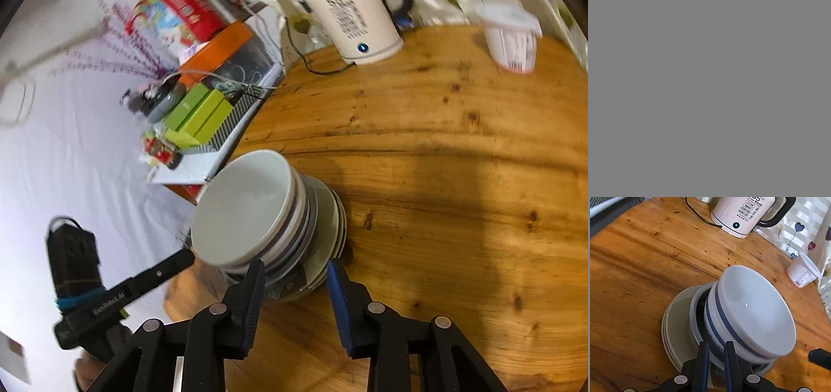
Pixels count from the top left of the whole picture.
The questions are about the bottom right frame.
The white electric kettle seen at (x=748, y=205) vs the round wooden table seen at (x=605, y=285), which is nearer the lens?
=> round wooden table
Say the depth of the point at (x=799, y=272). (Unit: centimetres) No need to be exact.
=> 50
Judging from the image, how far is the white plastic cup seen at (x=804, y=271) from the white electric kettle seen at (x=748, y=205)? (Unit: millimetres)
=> 273
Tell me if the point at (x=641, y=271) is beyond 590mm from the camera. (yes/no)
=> no
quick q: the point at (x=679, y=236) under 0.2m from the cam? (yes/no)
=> no
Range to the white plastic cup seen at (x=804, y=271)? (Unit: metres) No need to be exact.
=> 0.49
